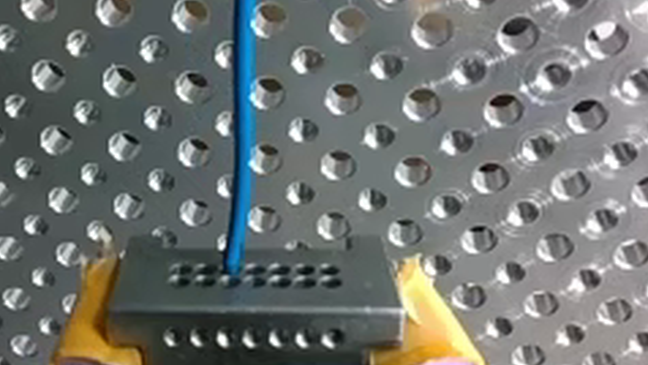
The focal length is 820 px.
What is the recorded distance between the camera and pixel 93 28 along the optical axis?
208 mm

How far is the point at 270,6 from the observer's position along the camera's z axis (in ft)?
0.669

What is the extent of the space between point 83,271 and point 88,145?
0.045 m

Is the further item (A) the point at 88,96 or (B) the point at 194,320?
(A) the point at 88,96

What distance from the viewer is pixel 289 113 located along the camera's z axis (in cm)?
21.6

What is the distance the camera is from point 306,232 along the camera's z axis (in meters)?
0.236

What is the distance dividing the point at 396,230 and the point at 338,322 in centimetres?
12.4

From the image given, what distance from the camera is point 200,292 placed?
114mm

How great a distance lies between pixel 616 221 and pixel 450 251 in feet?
0.143

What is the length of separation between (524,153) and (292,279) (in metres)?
0.117

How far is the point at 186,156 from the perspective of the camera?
22.7 centimetres

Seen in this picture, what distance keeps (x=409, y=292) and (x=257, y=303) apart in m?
0.026

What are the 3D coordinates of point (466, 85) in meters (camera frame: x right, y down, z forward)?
(0.036, -0.024, 0.210)

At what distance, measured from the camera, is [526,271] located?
23.8 cm

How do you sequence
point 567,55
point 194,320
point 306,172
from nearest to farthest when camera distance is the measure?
point 194,320 → point 567,55 → point 306,172

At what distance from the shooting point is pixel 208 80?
21.4 cm

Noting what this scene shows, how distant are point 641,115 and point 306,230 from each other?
91mm

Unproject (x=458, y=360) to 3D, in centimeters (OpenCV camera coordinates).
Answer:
(1.8, 2.5, 11.6)

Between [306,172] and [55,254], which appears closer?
[306,172]

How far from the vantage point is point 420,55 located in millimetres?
206

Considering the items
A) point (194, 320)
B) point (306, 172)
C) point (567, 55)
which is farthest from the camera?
point (306, 172)

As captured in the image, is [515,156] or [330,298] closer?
[330,298]

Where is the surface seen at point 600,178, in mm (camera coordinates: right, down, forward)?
(71, -1, 221)
